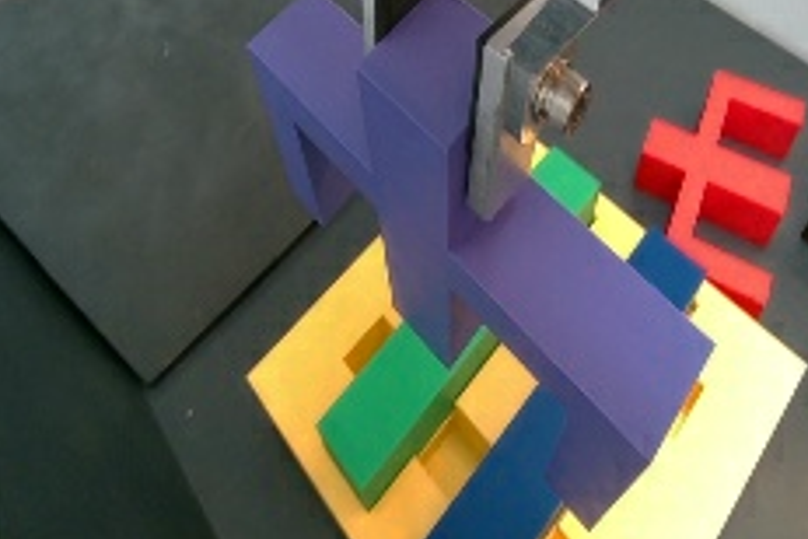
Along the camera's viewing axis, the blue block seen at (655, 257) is 12.3in out.
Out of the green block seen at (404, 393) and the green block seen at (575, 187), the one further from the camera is the green block seen at (575, 187).
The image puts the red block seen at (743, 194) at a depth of 15.2in.
